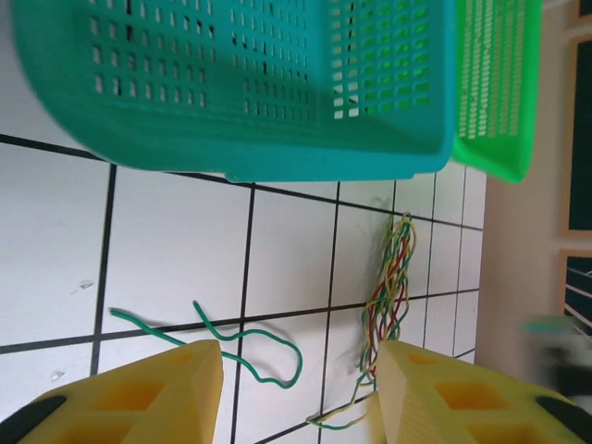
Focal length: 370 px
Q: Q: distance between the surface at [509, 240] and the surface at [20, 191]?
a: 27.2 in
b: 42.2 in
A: a: 27.2 in
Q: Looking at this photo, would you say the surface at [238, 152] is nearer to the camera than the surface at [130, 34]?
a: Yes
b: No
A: a: Yes
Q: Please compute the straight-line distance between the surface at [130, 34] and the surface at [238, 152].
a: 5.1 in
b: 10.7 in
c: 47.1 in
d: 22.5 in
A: a: 5.1 in
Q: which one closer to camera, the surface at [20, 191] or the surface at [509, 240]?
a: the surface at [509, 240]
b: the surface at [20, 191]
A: b: the surface at [20, 191]
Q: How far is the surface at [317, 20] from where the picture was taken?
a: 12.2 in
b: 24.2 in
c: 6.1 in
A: a: 12.2 in
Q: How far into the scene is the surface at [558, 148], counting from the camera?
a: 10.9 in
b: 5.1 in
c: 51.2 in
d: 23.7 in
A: d: 23.7 in
